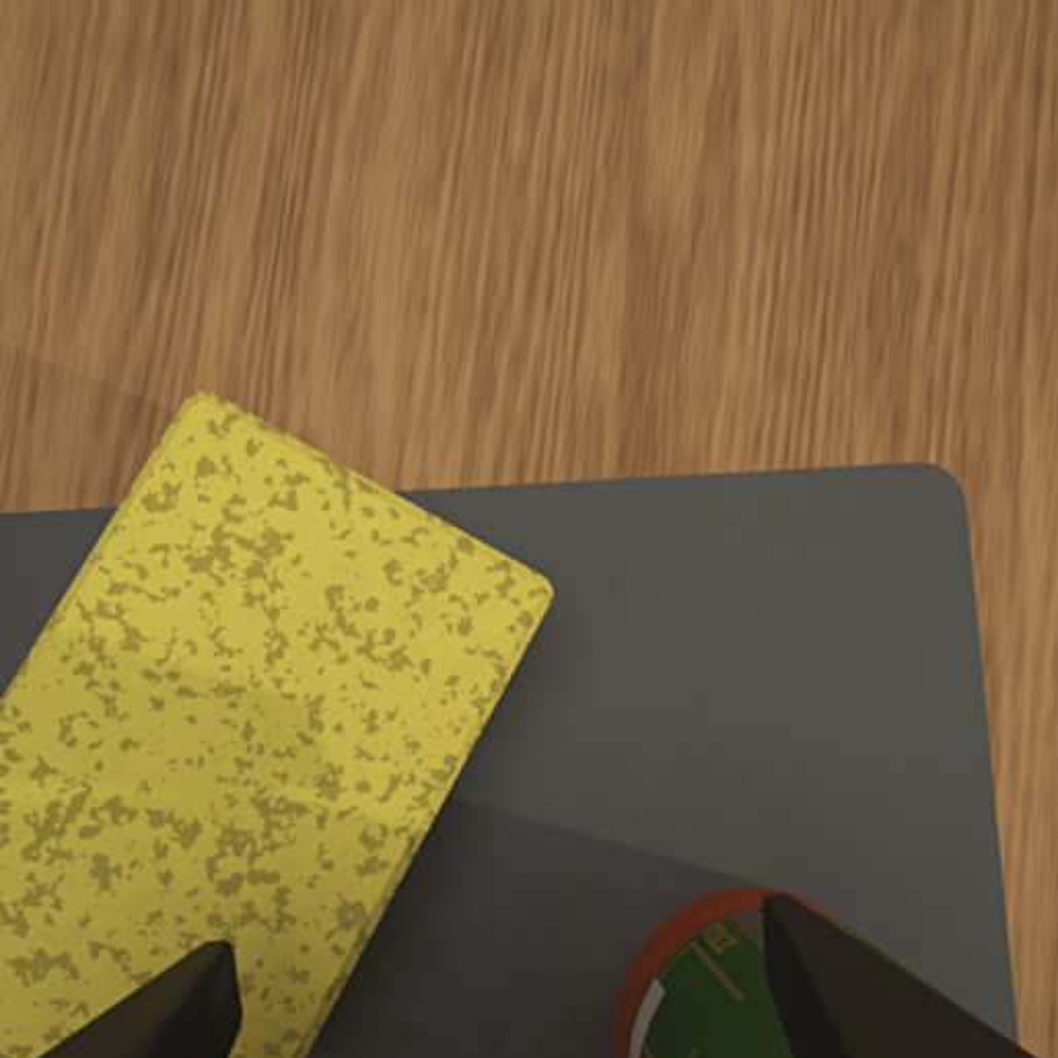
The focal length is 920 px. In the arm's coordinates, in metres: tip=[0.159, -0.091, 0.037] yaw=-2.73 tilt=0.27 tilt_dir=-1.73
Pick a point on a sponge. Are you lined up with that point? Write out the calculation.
Sponge: at (239, 742)
Where the gripper would land: (469, 821)
Gap right in the picture ≈ -0.036 m
Gap up in the picture ≈ 0.025 m
Picture right, in the arm's axes = (cos(yaw), sin(yaw)) = (cos(-2.73), sin(-2.73)) = (-0.916, -0.400)
Picture up, in the arm's axes = (-sin(yaw), cos(yaw)) = (0.400, -0.916)
Move = gap right · picture right + gap up · picture up = -0.036 · (-0.916, -0.400) + 0.025 · (0.400, -0.916) = (0.043, -0.009) m
Target = tip + move = (0.159, -0.091) + (0.043, -0.009) = (0.202, -0.100) m
Distance to move = √(0.043² + (-0.009)²) = 0.044 m
Lined up (within 0.02 m)? 0.044 ≥ 0.02, so no
